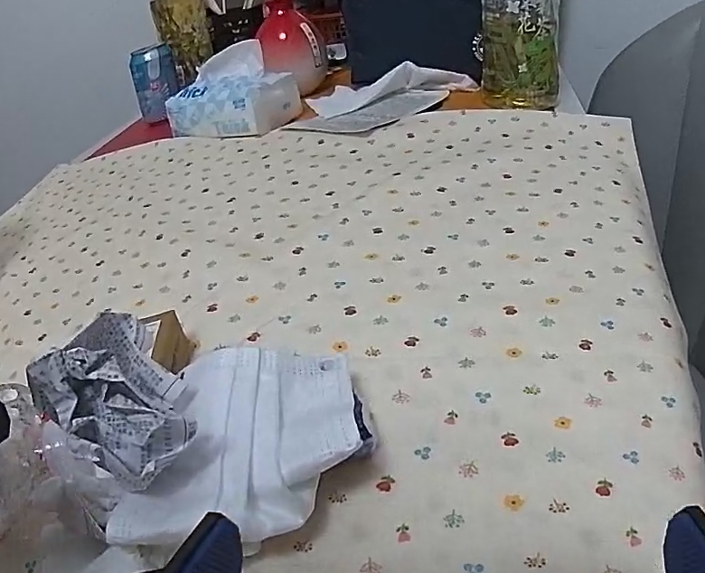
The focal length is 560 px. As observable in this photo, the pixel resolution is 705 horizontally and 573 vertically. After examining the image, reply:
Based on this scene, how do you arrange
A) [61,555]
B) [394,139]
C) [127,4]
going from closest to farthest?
[61,555]
[394,139]
[127,4]

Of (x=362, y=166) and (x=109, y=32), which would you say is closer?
(x=362, y=166)

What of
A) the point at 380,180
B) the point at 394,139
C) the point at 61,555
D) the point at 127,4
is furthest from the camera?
the point at 127,4

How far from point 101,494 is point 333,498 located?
96mm

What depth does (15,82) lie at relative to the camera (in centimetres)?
112.9

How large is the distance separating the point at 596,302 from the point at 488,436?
11.4 cm

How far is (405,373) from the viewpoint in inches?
10.62

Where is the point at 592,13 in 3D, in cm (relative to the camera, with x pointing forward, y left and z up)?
(83.9, -39.8, 50.3)

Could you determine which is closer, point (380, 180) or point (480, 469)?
point (480, 469)

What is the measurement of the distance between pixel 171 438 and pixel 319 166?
355 mm

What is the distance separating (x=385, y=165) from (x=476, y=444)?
0.998 feet

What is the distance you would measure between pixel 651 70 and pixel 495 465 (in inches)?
23.87

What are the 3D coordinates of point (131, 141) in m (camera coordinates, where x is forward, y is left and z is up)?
(0.731, 0.319, 0.210)

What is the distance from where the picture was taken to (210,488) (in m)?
0.187

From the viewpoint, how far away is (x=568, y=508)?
0.630ft

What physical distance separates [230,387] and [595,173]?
346mm

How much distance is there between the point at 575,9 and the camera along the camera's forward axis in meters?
0.845

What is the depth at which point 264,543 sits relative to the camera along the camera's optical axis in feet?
0.670

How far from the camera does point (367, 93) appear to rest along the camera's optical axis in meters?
0.639

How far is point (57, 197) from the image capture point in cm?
59.5

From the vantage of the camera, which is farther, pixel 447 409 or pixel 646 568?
pixel 447 409

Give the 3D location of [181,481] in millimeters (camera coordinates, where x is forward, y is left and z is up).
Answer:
(190, 66, -69)

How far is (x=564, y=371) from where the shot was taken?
251mm
